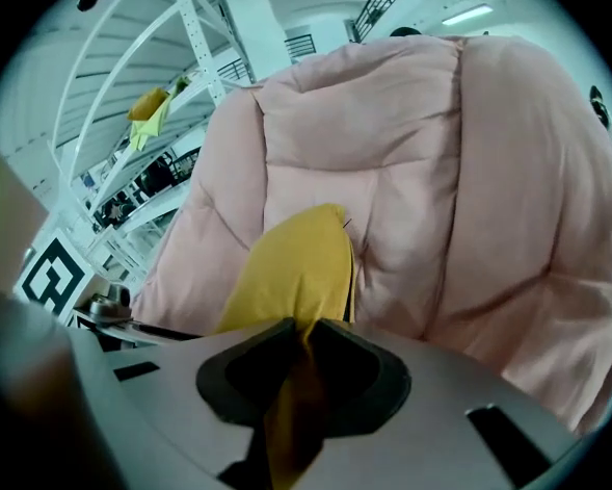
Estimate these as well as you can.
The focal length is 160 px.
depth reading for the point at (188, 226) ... 277 mm.
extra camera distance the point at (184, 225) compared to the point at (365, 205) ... 53 mm.
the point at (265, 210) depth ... 329 mm.
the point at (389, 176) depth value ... 193 mm.
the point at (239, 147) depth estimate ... 283 mm.
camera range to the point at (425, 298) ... 167 mm.
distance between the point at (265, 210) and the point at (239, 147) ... 147 mm.
